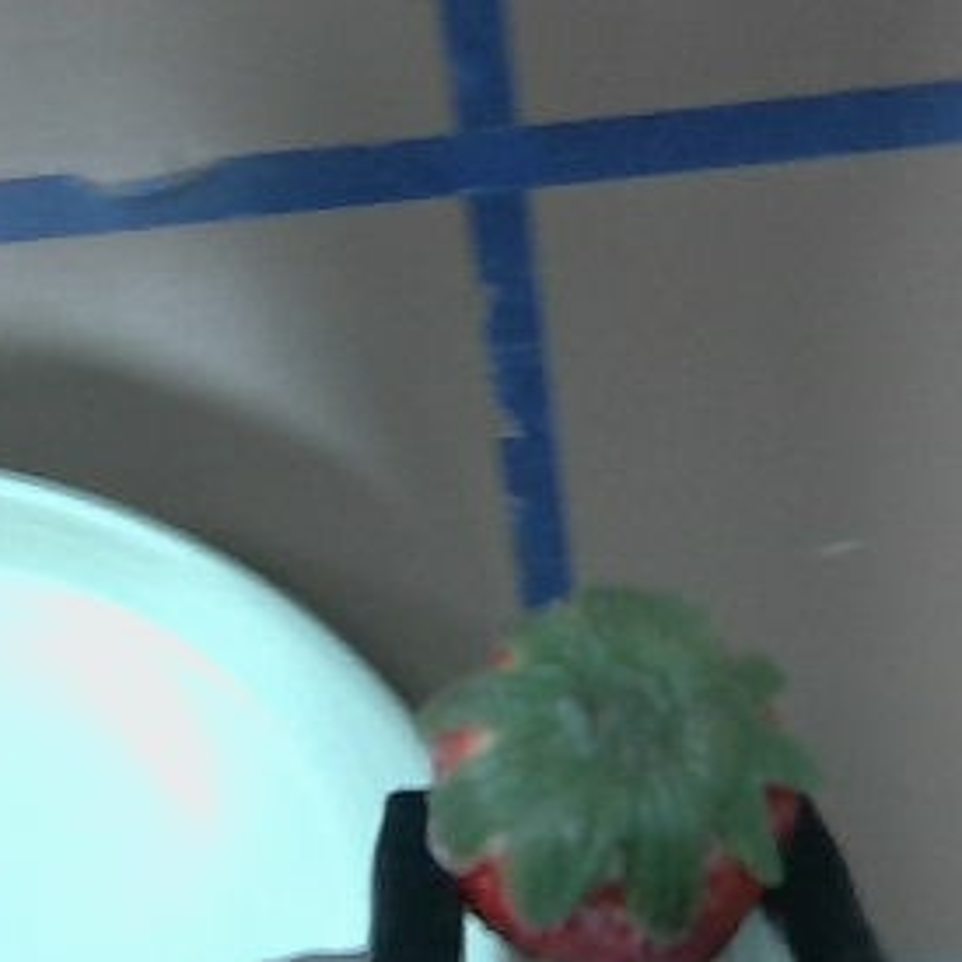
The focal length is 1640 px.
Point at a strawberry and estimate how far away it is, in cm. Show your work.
Pixel: (617, 774)
Edges: (496, 661), (746, 911)
Size in pixels = √((746 − 496)² + (911 − 661)²) = 354 px
Actual size ≈ 2.9 cm
Depth = focal length × actual size / size in pixels = 1640 × 2.9 / 354 = 13.4 cm
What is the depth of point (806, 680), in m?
0.292
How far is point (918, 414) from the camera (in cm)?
27.0
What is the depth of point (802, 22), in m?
0.241
